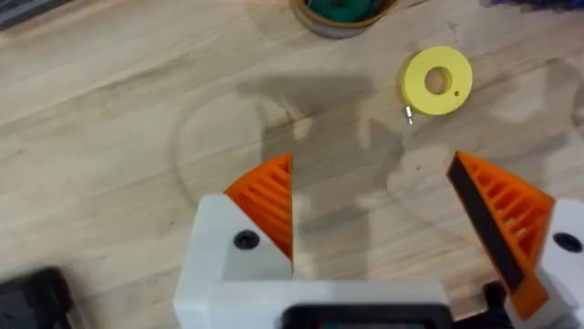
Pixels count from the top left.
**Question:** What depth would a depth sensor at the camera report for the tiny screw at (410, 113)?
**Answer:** 46.3 cm

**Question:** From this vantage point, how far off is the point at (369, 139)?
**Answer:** 47.0 cm

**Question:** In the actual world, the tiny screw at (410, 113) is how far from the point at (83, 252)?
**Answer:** 50.4 cm

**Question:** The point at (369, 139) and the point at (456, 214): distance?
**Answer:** 16.3 cm

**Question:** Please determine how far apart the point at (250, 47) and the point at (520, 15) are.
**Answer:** 38.1 cm

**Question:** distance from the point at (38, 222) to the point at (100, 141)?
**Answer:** 14.8 cm

